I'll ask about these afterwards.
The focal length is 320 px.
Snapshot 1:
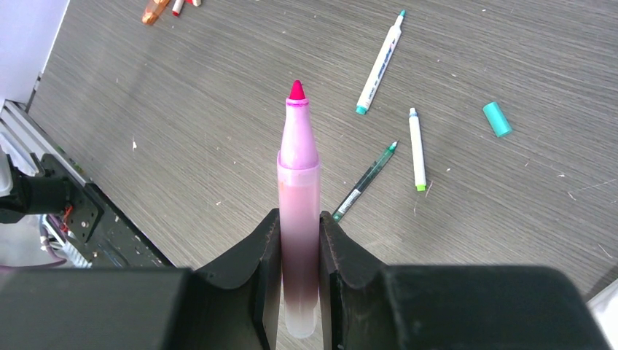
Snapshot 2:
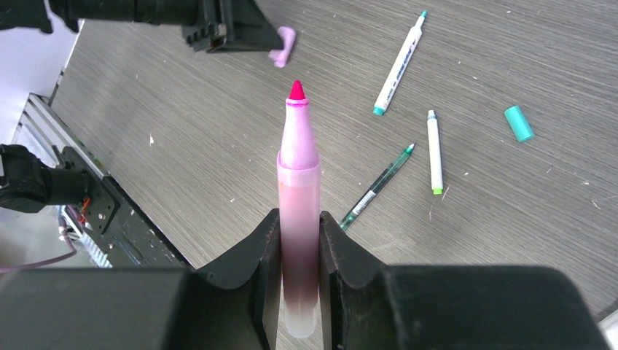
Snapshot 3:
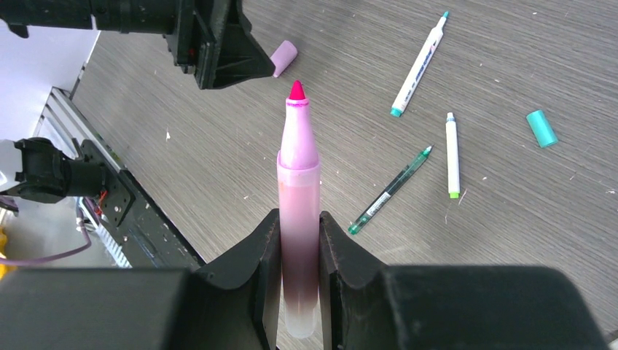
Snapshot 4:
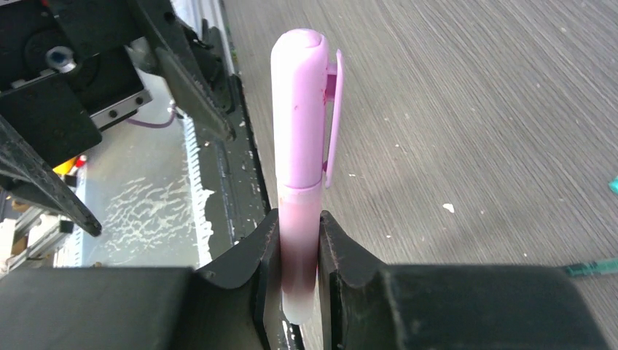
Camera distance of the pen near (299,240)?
112 millimetres
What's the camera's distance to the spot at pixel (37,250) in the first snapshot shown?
587 millimetres
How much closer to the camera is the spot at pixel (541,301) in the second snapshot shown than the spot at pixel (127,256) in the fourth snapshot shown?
512 millimetres
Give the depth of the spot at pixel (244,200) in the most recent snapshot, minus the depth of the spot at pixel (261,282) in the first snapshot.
344 millimetres
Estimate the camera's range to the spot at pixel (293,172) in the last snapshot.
99 millimetres
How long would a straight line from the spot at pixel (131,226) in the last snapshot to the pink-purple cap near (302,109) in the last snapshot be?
577 millimetres
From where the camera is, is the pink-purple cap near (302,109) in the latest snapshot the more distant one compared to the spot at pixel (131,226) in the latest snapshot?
no
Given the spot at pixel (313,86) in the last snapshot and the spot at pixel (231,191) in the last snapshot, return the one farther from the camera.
the spot at pixel (231,191) in the last snapshot
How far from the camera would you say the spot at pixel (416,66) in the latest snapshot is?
342 millimetres
